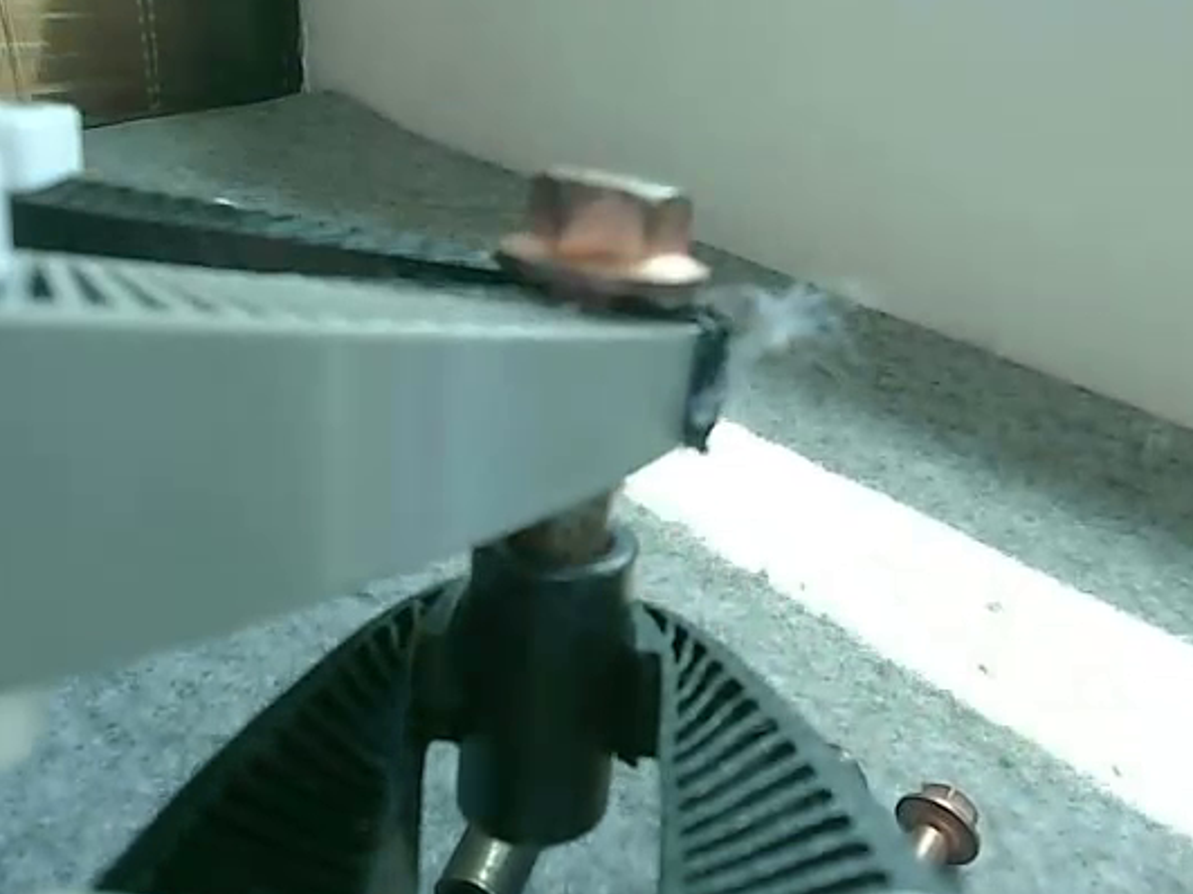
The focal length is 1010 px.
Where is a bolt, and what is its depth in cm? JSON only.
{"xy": [603, 234], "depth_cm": 10.3}
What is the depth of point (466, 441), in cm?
7.5
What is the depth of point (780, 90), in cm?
50.4
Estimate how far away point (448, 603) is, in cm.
12.4
